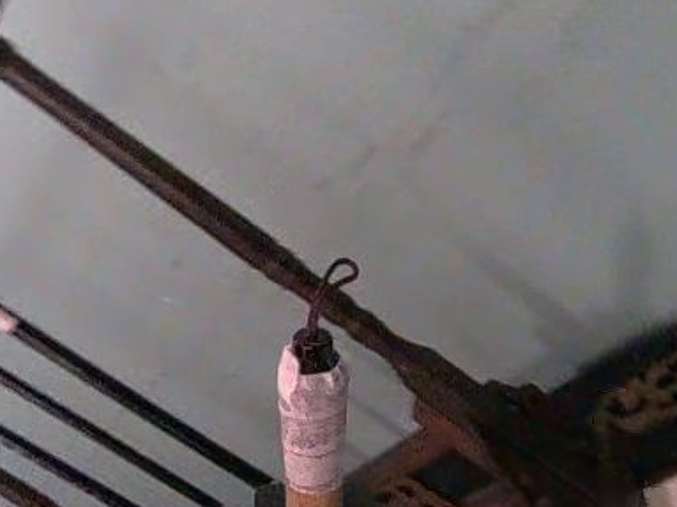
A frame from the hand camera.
Please verify whether the lens is less than 0.6 metres from the spot at pixel column 101, row 83.
=> yes
the spot at pixel column 83, row 504 further from lens than the spot at pixel column 442, row 304
=> yes
Which lies at the greater depth: the spot at pixel column 329, row 428 or the spot at pixel column 350, row 168?
=> spot at pixel column 350, row 168
Can you tell me whether the spot at pixel column 41, row 433 or the spot at pixel column 165, row 151 is closer to the camera?
=> spot at pixel column 165, row 151
I need the actual distance from the spot at pixel column 83, row 504 to the spot at pixel column 41, row 433, not the on-screen one. I need it in meters. Roughly is fine. Number only.
=> 0.11
What distance separates the spot at pixel column 165, row 151 from the spot at pixel column 329, row 428 (meters)? Roughly is fine. Number only.
=> 0.26
